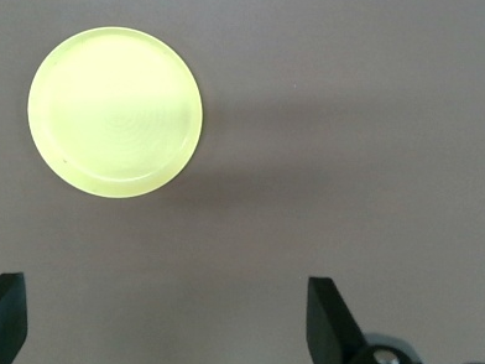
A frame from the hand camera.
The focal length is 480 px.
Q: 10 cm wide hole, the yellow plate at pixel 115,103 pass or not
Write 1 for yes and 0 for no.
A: 0
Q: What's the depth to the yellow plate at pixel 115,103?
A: Maybe 52 cm.
